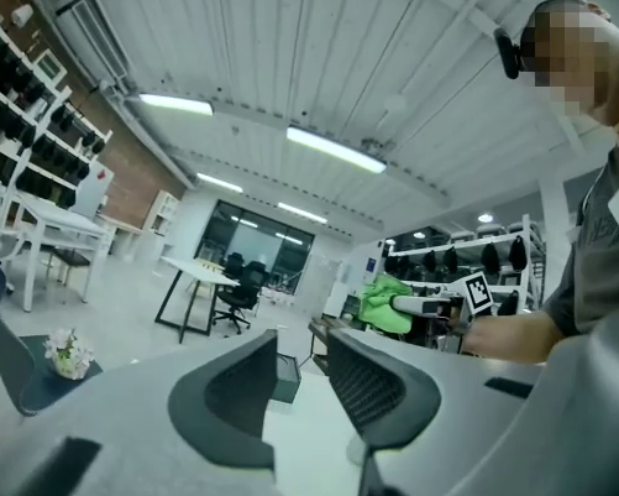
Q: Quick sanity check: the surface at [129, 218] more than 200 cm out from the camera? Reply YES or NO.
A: YES.
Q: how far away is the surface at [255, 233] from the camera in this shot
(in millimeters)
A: That's 4445 mm.
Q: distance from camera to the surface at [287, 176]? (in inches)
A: Close to 143.7 in.
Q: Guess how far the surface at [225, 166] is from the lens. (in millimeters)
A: Around 3829 mm.
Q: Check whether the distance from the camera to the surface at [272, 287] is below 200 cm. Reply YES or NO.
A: NO.
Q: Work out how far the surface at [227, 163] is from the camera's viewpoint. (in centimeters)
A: Looks like 382.4 cm.
